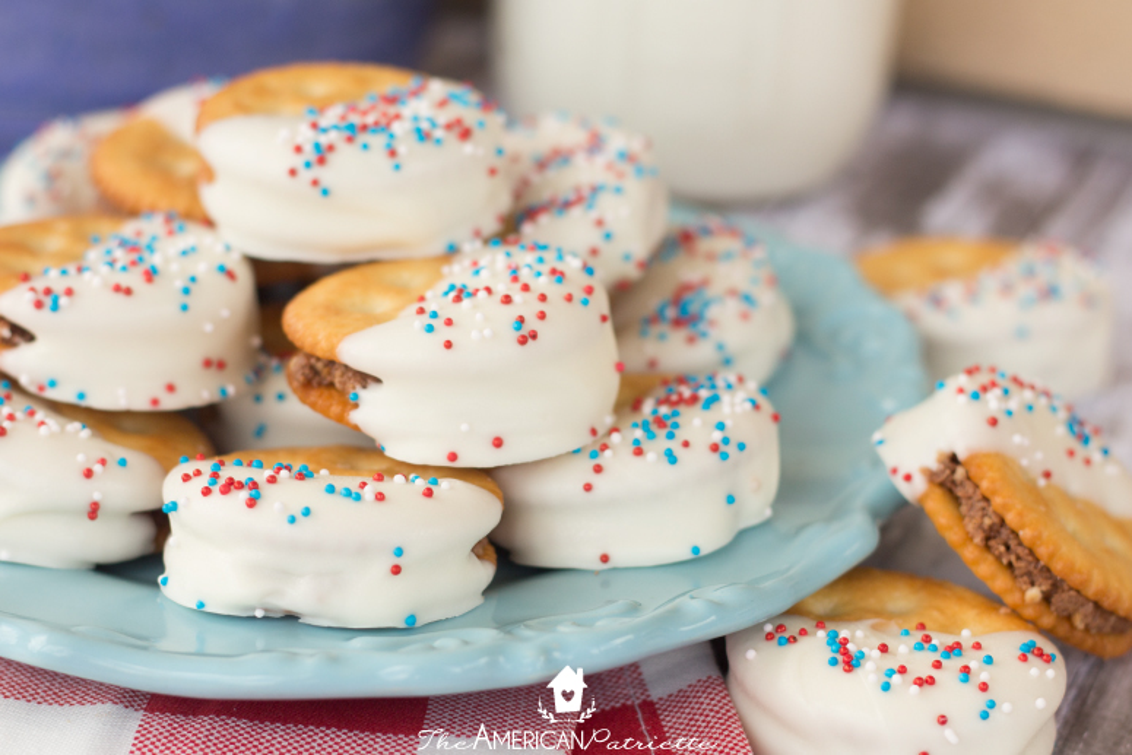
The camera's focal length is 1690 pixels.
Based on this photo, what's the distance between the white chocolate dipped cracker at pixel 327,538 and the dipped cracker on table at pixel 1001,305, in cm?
around 15.4 cm
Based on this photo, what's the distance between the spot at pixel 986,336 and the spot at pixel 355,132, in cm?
around 13.1 cm
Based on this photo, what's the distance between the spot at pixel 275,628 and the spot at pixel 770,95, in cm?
around 20.6 cm
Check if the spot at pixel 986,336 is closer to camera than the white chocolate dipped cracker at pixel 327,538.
nope
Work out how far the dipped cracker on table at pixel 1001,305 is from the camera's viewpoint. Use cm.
around 32.4 cm
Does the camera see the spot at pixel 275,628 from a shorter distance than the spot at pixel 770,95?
yep
